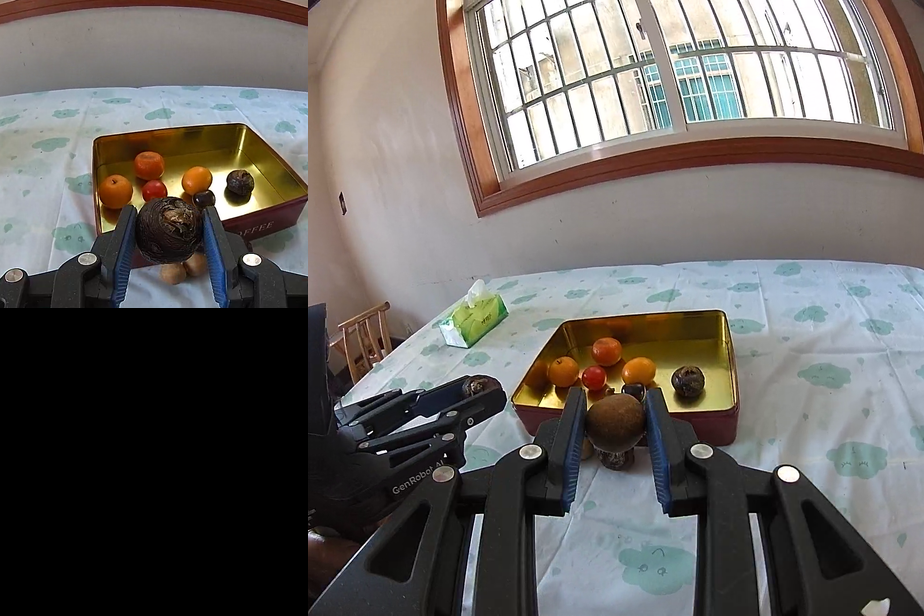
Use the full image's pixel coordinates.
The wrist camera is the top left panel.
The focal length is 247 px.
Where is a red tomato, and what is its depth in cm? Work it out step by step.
Pixel: (154, 191)
Endpoints: (141, 193), (165, 186)
Span in the image = √((165 - 141)² + (193 - 186)²) = 25 px
Actual span ≈ 2.9 cm
Depth = focal length · actual span / span in the image = 247 · 2.9 / 25 = 28.7 cm
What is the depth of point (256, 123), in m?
0.499
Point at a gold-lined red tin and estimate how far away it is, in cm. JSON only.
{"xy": [288, 168], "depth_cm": 29.1}
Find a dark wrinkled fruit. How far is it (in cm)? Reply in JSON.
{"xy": [240, 183], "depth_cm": 30.5}
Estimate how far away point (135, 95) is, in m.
0.593
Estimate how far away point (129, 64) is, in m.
0.723
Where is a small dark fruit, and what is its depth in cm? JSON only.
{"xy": [203, 198], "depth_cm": 28.2}
